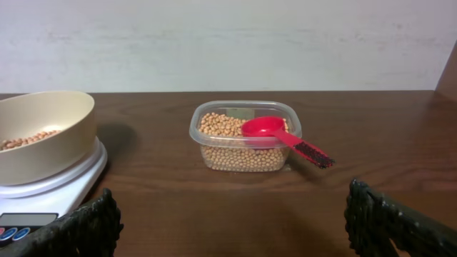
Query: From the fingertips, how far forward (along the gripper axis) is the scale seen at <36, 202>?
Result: Approximately 14.1 cm.
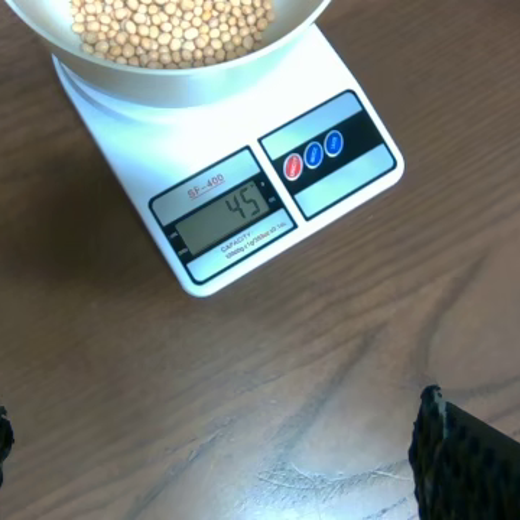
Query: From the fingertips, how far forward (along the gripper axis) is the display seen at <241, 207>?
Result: Approximately 18.4 cm.
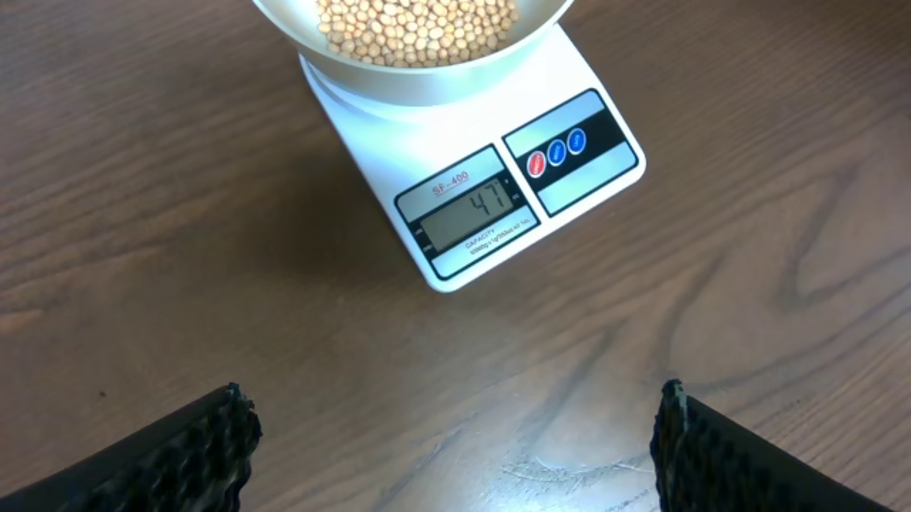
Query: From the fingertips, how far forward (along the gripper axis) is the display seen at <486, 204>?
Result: Approximately 18.4 cm.
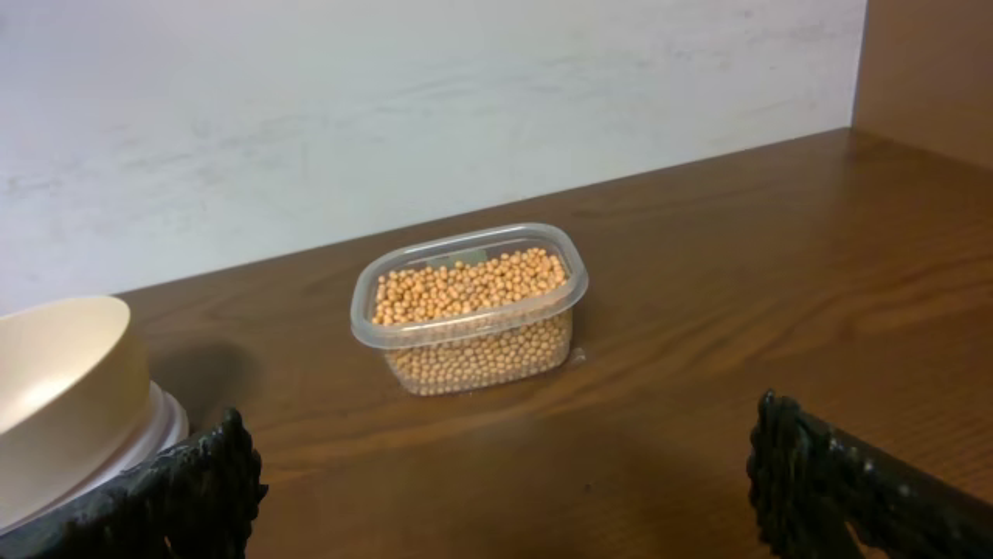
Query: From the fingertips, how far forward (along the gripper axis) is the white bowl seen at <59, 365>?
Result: Approximately 22.2 cm.
